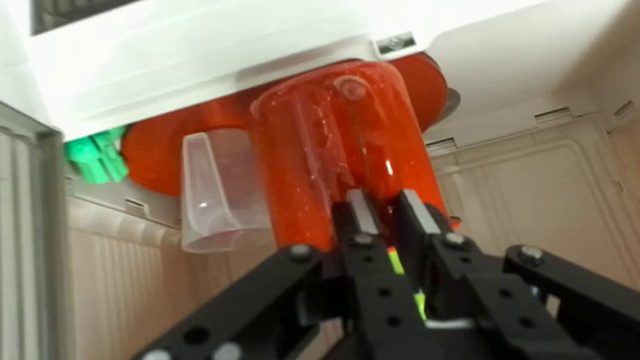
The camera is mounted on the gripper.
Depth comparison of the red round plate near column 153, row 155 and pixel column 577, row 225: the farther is pixel column 577, row 225.
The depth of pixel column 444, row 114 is forty-three centimetres.
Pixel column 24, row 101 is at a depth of twenty-four centimetres.
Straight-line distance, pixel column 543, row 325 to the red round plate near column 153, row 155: twenty-nine centimetres.
